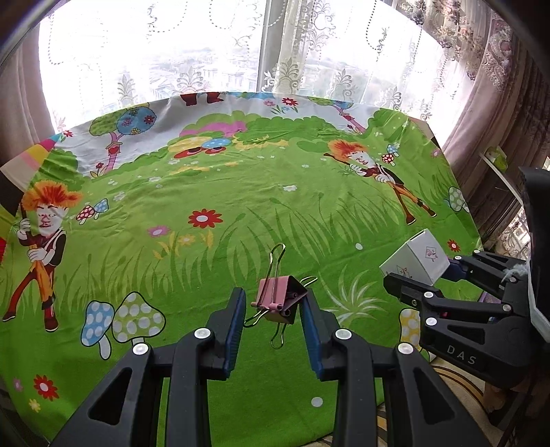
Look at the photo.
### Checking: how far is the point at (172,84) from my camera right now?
about 38.6 centimetres

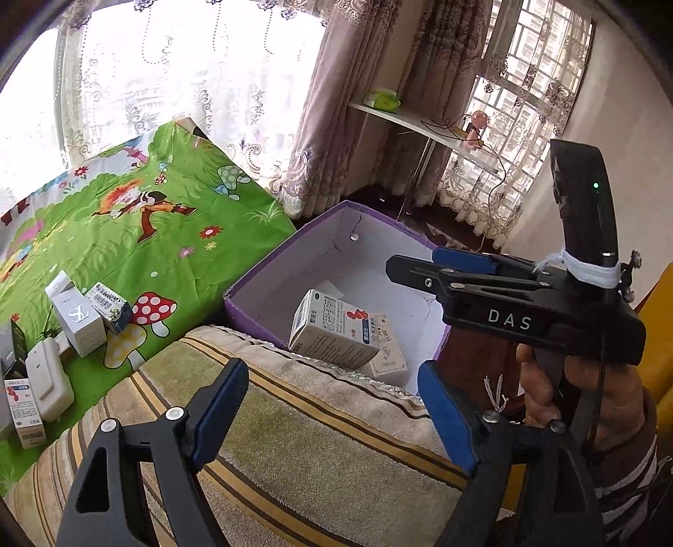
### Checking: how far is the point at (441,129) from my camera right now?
about 95.6 centimetres

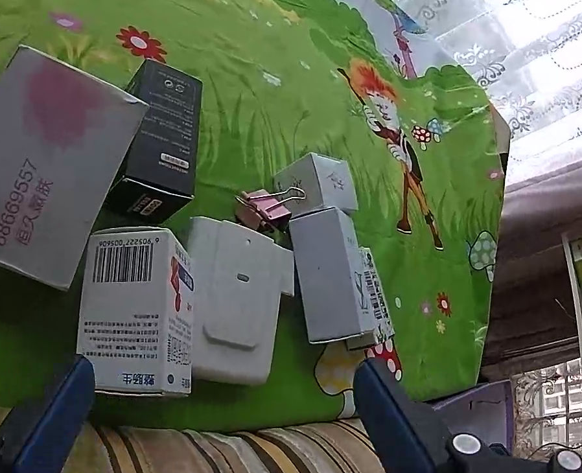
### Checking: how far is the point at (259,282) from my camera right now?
about 21.7 centimetres

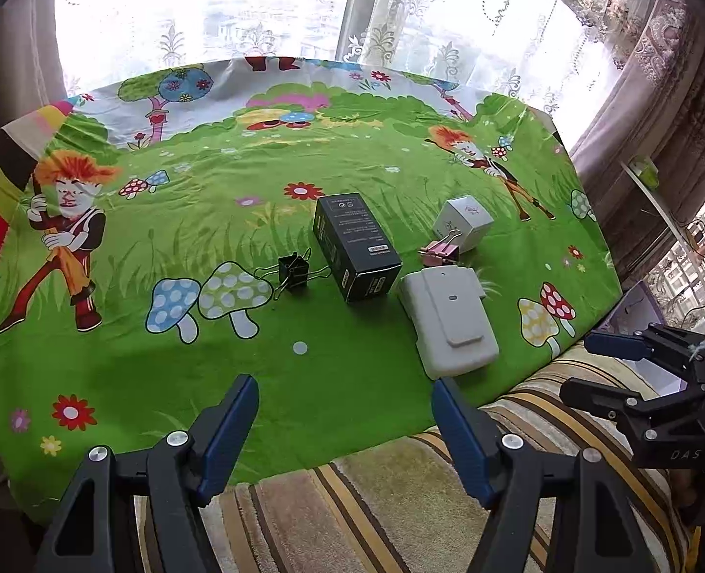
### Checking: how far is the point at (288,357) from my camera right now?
about 19.9 centimetres

